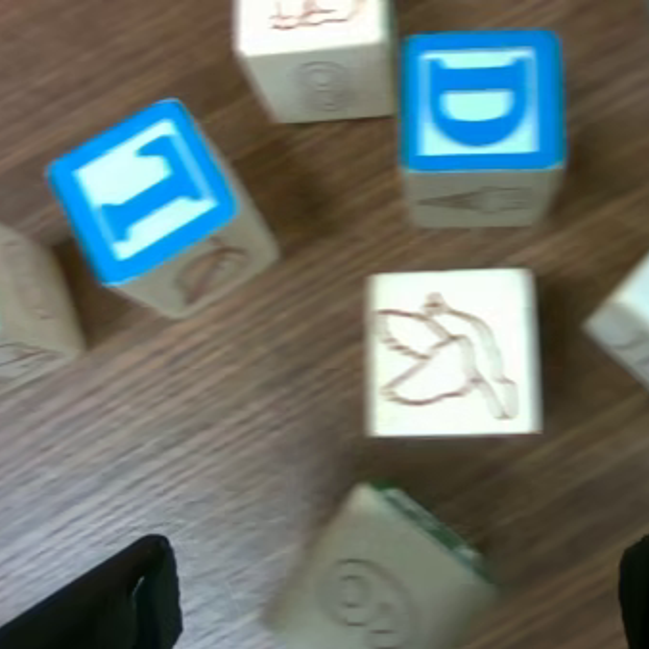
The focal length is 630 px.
1. Is the gripper's right side, from the camera's view, the side facing the whitish letter cube at column 175, row 239?
no
2. Should the camera swing left or right to bring the whitish letter cube at column 175, row 239 toward the centre of the view?
left
